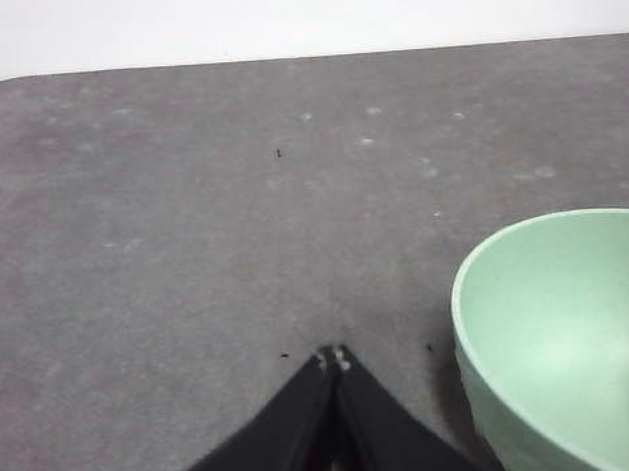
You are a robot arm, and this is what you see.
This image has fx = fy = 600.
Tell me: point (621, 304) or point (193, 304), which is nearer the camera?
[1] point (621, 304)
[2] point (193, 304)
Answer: [1]
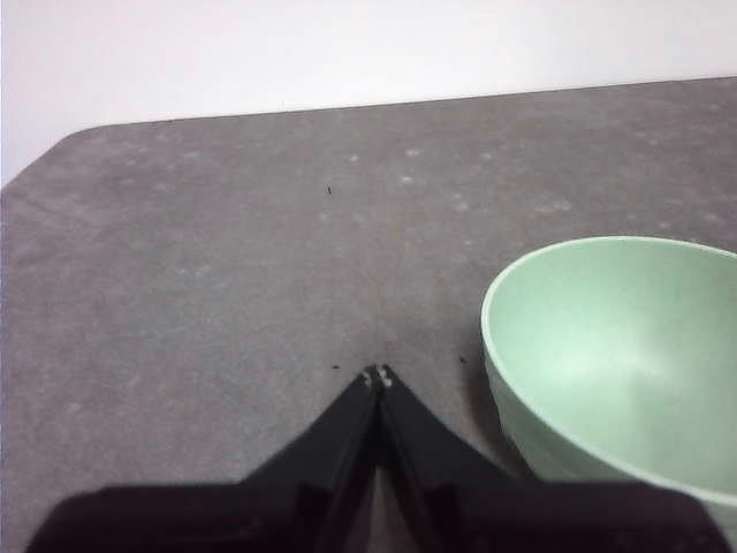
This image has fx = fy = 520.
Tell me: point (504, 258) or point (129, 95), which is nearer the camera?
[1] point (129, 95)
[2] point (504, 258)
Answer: [2]
